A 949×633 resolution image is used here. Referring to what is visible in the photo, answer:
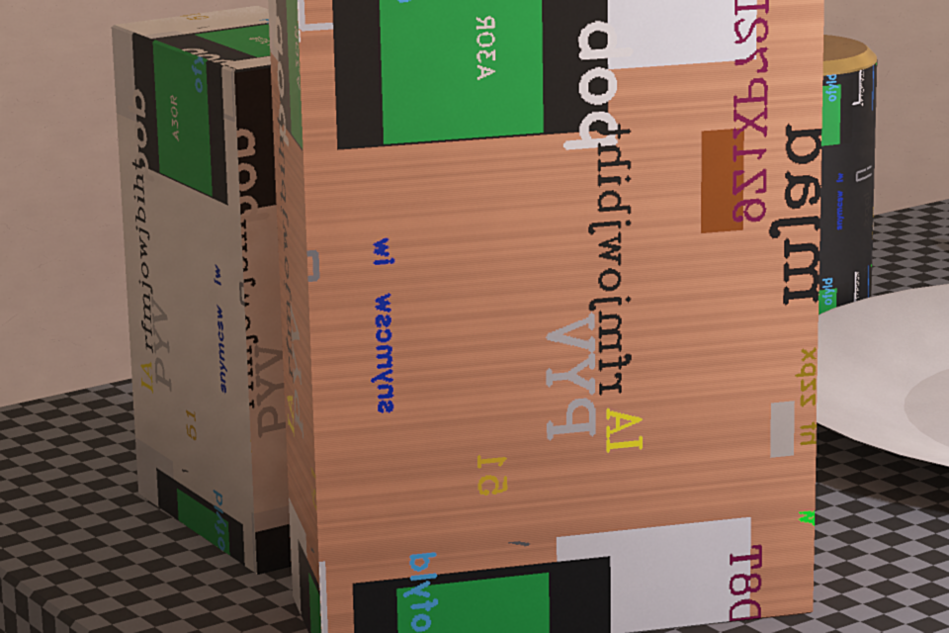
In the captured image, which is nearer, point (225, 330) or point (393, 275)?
point (393, 275)

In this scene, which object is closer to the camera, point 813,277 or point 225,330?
point 813,277

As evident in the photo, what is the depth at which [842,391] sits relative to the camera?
1.083 metres

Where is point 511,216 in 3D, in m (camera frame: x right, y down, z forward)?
(0.011, -0.030, 0.846)

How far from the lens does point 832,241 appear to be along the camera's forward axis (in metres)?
1.158

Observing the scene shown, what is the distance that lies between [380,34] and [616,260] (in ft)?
0.340

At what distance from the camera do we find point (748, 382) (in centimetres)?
87.9

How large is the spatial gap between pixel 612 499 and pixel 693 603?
1.84 inches

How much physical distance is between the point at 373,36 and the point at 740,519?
200 millimetres

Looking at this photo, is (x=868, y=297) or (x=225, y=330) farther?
(x=868, y=297)

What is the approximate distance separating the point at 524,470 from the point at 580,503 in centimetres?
2.2

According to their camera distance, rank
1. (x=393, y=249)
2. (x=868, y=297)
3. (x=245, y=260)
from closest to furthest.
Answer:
(x=393, y=249)
(x=245, y=260)
(x=868, y=297)

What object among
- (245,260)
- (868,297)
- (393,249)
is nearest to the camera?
(393,249)

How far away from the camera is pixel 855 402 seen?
1.074m

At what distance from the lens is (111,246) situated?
3.763 metres

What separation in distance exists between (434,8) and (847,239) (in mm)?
382

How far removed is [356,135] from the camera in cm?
82.7

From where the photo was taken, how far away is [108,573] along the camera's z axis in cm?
95.3

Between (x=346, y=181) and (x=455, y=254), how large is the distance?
4.1cm

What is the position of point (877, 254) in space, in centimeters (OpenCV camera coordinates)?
(18.8, -2.9, 130.4)

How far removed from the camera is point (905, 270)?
1279mm

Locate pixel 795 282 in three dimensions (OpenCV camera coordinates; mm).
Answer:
(100, -11, 873)

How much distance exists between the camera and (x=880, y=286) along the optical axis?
4.120ft
